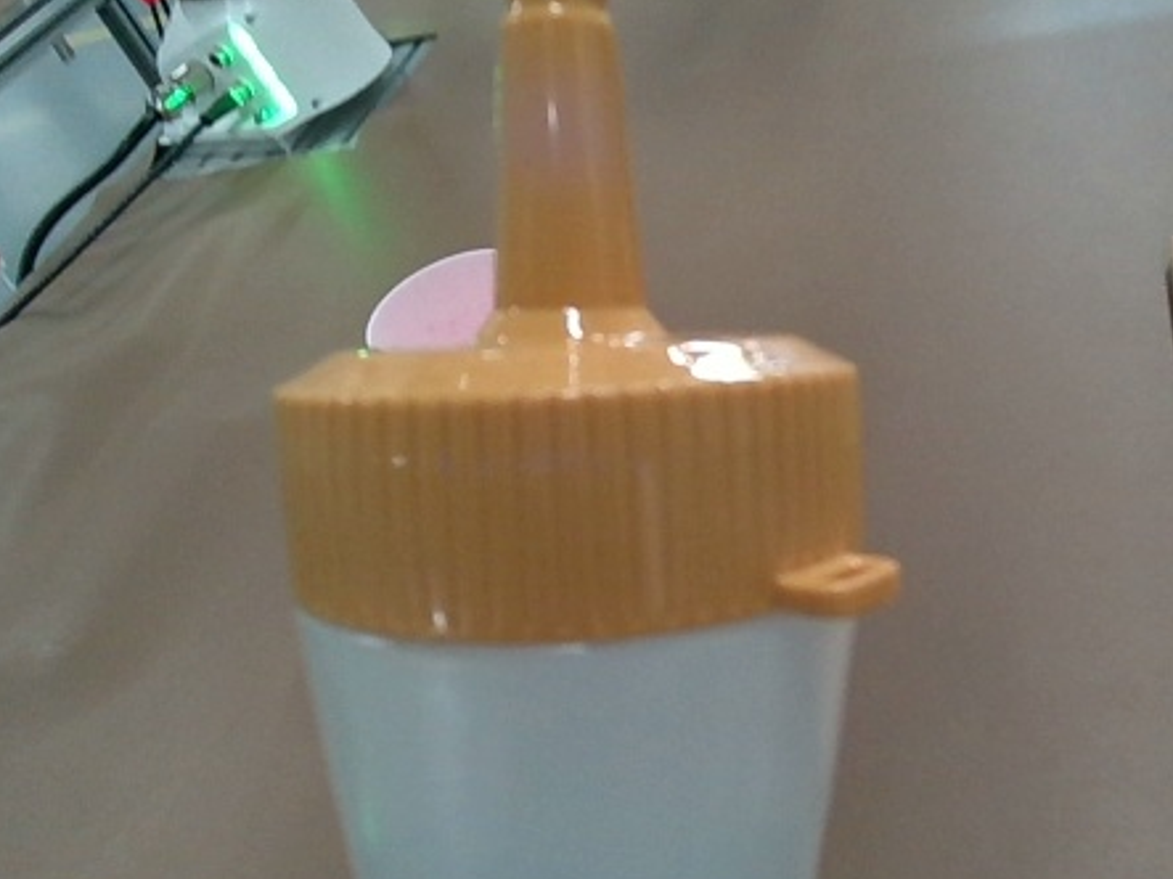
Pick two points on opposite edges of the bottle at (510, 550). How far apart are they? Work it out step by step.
Physical size ≈ 4.6 cm
Edge pixels: (294, 581), (858, 501)
Size in pixels = √((858 − 294)² + (581 − 501)²) = 570 px
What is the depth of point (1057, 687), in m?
0.38
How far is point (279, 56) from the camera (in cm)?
84.2
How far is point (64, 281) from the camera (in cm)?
80.7
